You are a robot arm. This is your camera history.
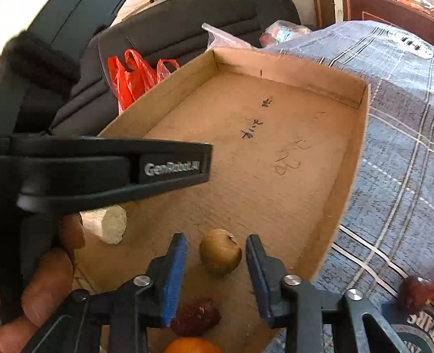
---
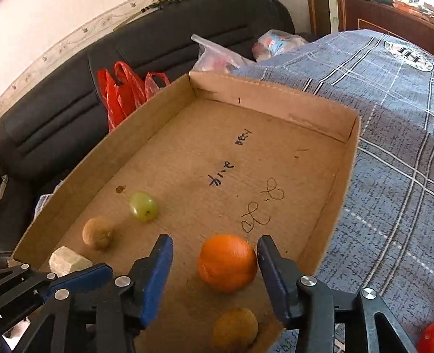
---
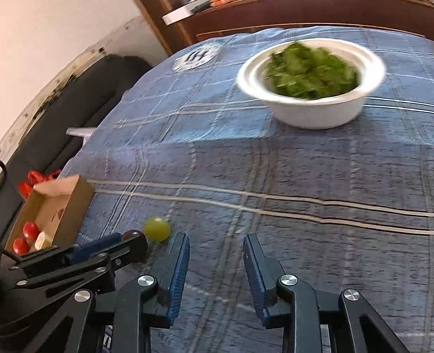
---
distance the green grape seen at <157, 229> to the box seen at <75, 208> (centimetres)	16.1
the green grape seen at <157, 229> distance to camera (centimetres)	17.4
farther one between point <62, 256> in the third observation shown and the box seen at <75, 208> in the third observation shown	box seen at <75, 208> in the third observation shown
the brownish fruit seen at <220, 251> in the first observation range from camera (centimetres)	12.3
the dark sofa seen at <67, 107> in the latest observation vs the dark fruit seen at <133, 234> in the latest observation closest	dark fruit
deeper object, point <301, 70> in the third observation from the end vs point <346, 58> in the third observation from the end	point <346, 58> in the third observation from the end
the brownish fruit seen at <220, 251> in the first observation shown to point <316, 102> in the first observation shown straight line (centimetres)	18.5
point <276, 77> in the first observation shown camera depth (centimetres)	23.8
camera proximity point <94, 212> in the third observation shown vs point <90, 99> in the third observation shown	point <94, 212> in the third observation shown
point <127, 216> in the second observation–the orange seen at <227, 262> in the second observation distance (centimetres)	11.1
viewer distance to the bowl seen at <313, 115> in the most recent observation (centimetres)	16.3
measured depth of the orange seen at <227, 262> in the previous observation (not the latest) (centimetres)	10.7
